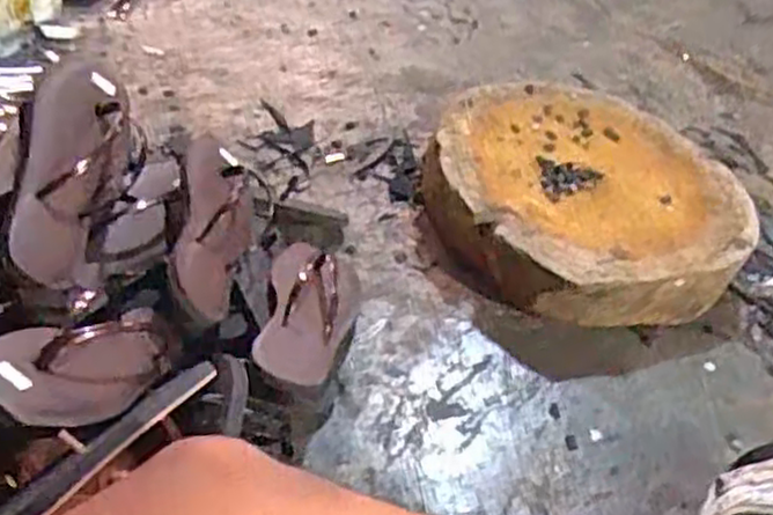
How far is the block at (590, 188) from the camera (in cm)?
95.5
